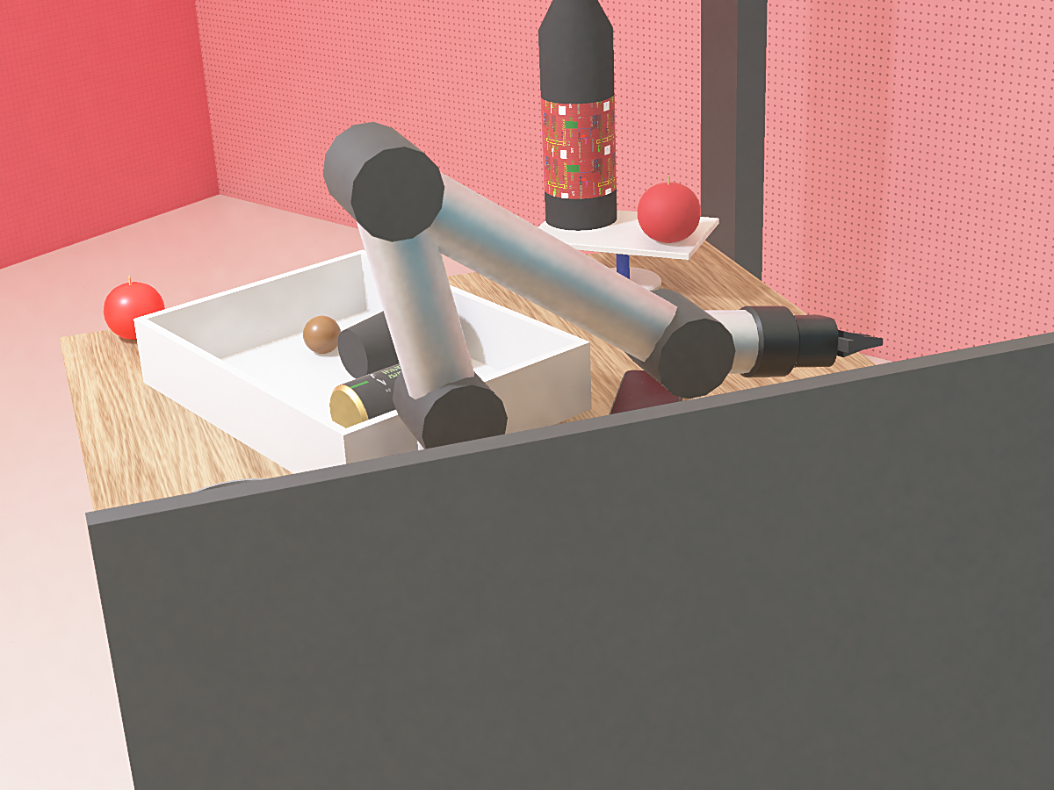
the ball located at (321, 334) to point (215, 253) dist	332 cm.
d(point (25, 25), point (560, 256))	389 cm.
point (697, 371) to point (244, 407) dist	45 cm.
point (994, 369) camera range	132 cm.
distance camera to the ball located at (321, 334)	179 cm.
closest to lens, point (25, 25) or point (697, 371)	Point (697, 371).
